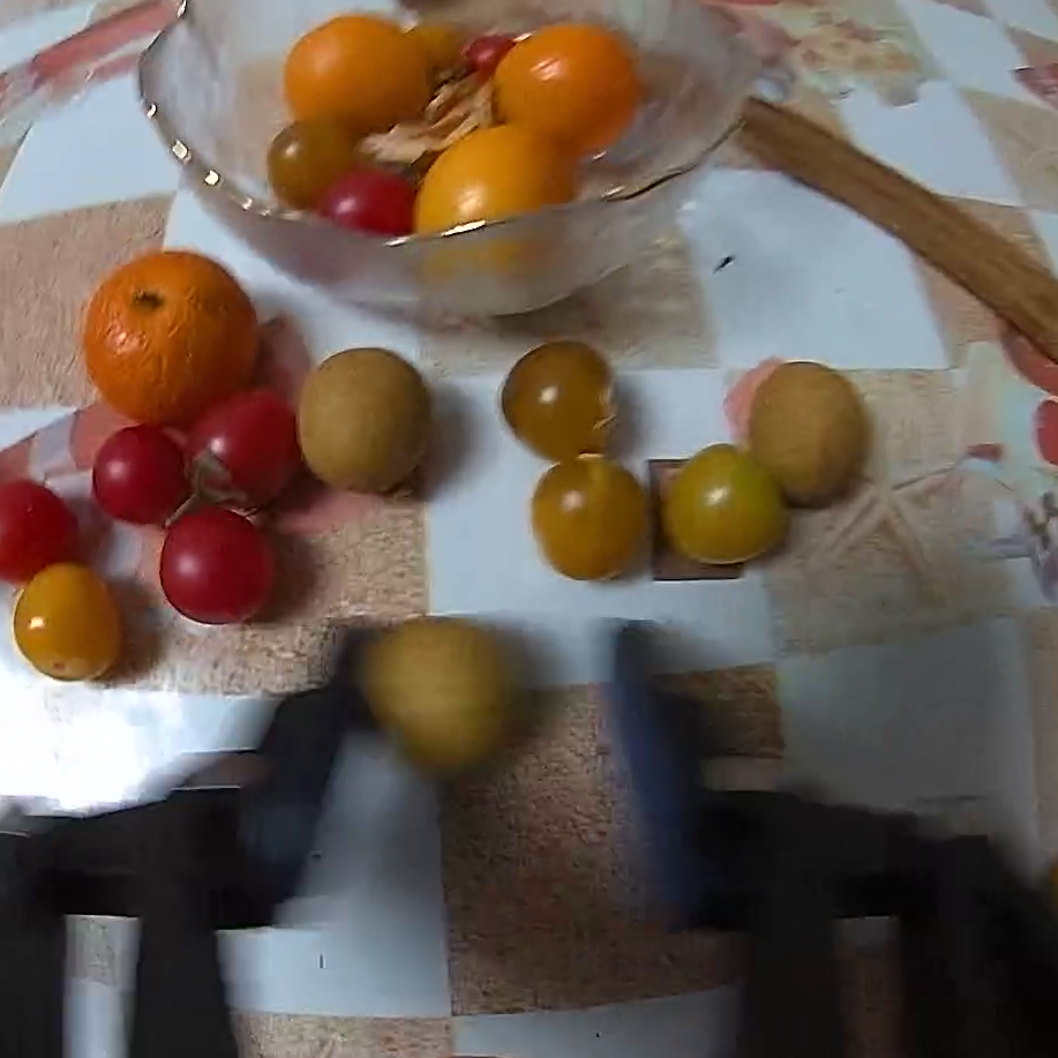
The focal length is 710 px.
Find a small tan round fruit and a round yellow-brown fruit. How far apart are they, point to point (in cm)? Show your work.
Small tan round fruit: at (365, 403), depth: about 12.2 cm
Round yellow-brown fruit: at (442, 689), depth: about 10.4 cm
Offset in the image plane: about 4.7 cm
Depth offset = 12.2 - 10.4 = 1.8 cm
Straight-line distance = sqrt(offset in the image plane^2 + depth offset^2) = sqrt(4.7^2 + 1.8^2) = 5.0 cm
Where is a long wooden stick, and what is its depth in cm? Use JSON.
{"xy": [1051, 314], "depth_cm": 14.9}
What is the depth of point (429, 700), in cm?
10.4
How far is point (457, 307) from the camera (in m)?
0.14
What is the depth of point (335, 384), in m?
0.12
